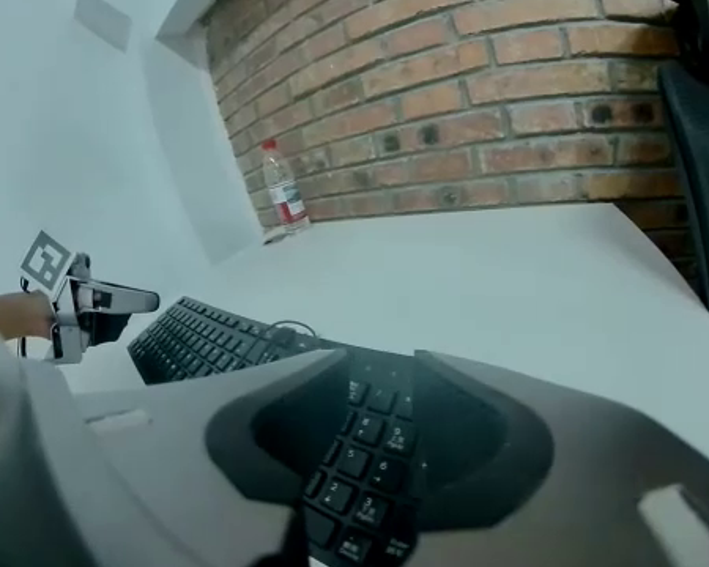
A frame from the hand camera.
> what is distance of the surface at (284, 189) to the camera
491 mm.
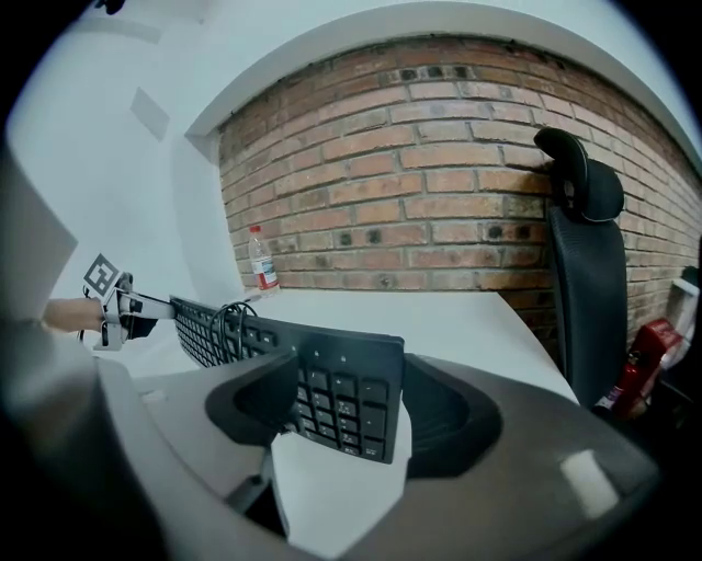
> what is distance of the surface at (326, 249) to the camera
458 mm.
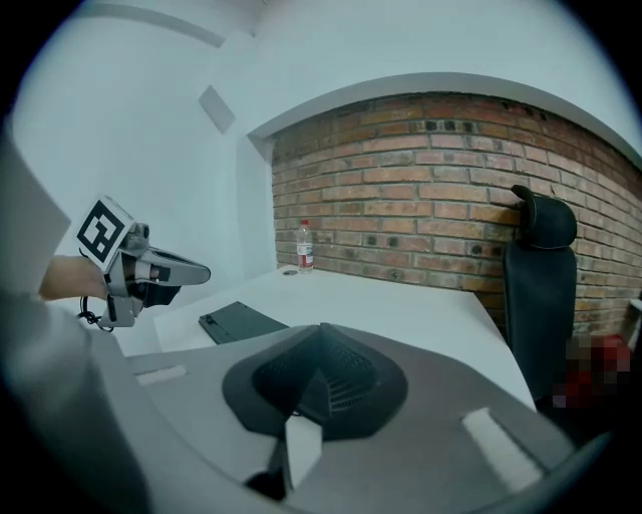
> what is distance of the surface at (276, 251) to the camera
812 mm.
